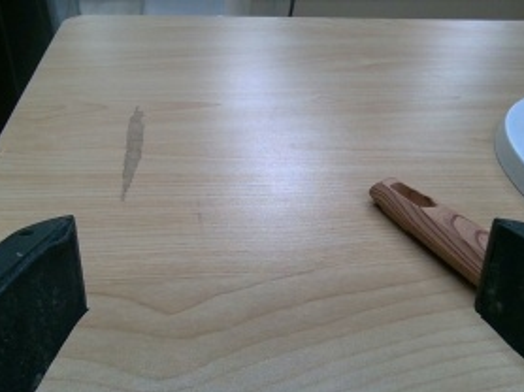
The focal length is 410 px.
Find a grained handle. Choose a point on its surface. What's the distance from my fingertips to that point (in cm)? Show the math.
Where the fingertips would meet: at (273, 233), depth: about 11.2 cm
Grained handle: at (453, 236), depth: about 16.4 cm
Forward = object depth - fingertip depth = 16.4 - 11.2 = 5.2 cm
Right of the fingertips: about 7.7 cm
Down from the fingertips: about 0.2 cm
Total distance = sqrt(forward^2 + right^2 + down^2) = sqrt(5.2^2 + 7.7^2 + 0.2^2) = 9.3 cm
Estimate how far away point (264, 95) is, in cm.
28.1
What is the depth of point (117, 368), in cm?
13.1
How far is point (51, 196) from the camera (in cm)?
19.2
